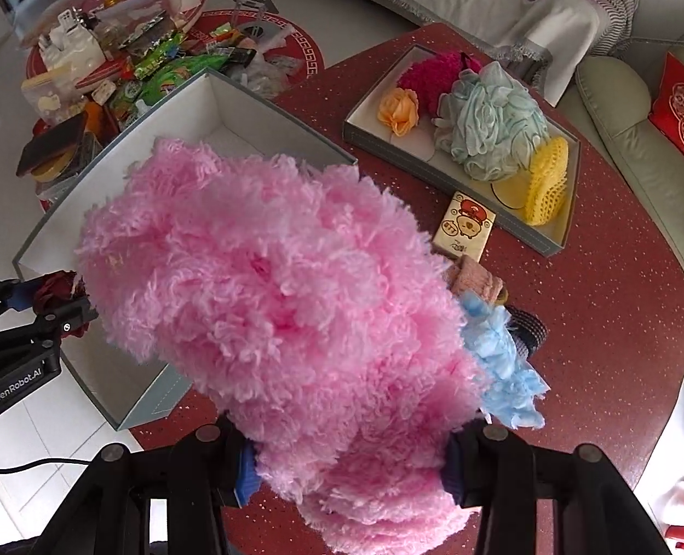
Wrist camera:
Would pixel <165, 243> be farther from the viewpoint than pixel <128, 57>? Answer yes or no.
No
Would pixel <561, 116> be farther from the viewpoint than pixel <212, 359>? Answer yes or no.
Yes
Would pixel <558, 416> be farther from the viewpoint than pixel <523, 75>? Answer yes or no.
No
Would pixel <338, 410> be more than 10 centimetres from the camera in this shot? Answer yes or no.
No
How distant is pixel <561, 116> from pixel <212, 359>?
62.0 centimetres
